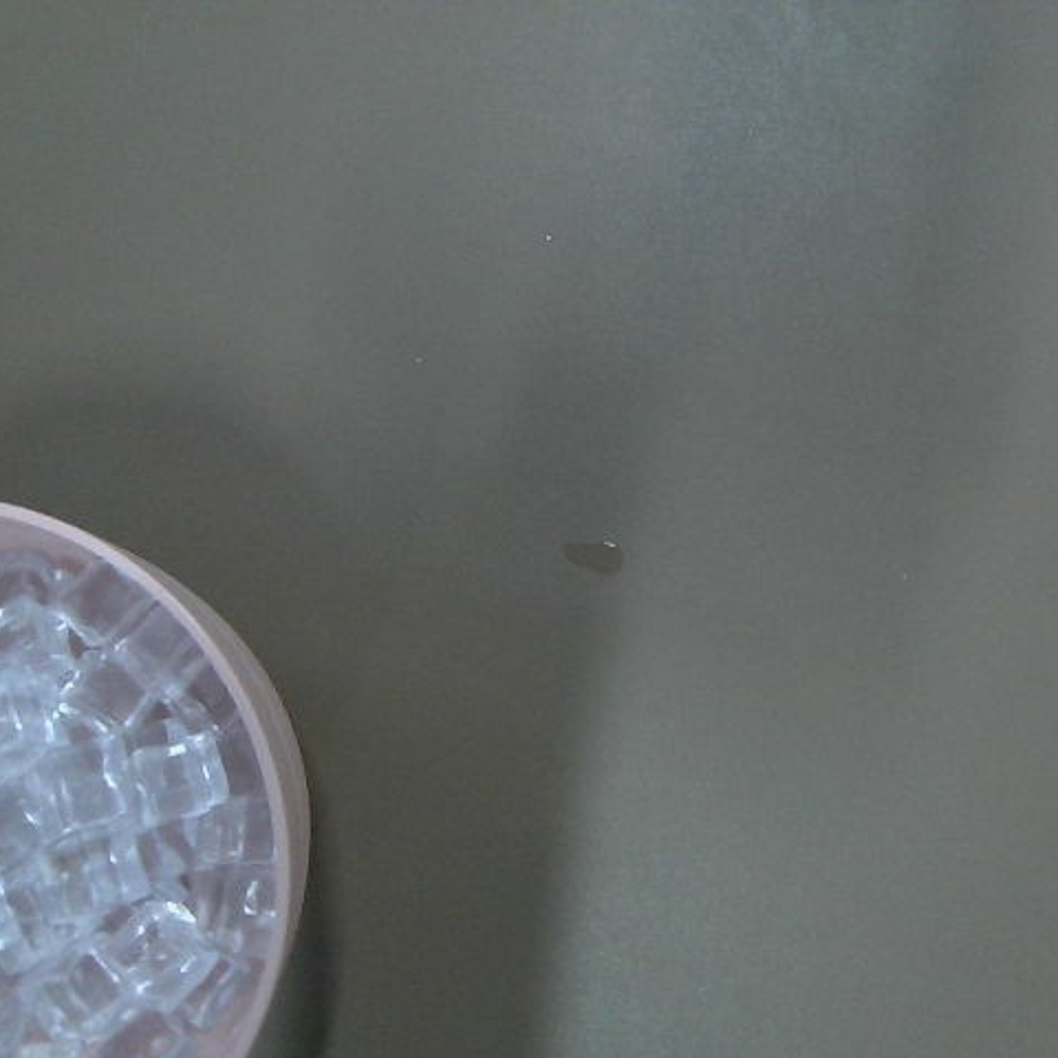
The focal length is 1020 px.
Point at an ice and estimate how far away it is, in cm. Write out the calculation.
Position in the image: (177, 776)
Opposite edges: (140, 787), (222, 768)
Size in pixels = sqrt((222 - 140)^2 + (787 - 768)^2) = 84 px
Real size ≈ 2.5 cm
Depth = focal length * real size / size in pixels = 1020 * 2.5 / 84 = 30.4 cm
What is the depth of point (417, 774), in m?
0.363
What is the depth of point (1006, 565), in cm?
36.3
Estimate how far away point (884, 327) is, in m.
0.367
